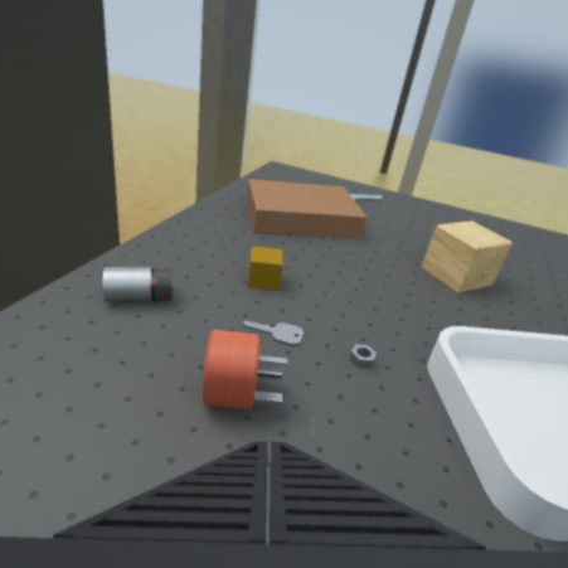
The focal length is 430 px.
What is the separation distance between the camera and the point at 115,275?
1.033ft

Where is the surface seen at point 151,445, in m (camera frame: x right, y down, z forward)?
(-0.071, 0.087, 0.227)

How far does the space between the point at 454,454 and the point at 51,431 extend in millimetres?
227

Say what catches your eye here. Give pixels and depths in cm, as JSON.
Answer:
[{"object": "battery", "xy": [137, 285], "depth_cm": 31.7}, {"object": "key", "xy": [280, 333], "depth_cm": 32.1}, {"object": "charger", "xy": [238, 372], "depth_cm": 23.3}, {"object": "box", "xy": [304, 210], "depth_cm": 46.5}, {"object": "tray", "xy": [538, 425], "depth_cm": 28.1}, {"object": "block", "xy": [465, 256], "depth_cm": 40.4}]

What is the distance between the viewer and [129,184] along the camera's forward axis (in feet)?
7.519

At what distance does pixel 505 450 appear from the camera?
22.9 cm

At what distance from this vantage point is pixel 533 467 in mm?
251

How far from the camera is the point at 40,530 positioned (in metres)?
0.182

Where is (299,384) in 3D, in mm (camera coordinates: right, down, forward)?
(10, 66, 283)

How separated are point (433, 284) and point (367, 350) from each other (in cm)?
15.1

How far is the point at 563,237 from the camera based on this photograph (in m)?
0.589

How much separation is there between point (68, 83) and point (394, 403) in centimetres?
70.7

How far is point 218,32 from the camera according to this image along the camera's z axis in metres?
1.559

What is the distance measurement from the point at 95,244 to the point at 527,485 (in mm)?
838

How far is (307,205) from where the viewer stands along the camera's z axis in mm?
480
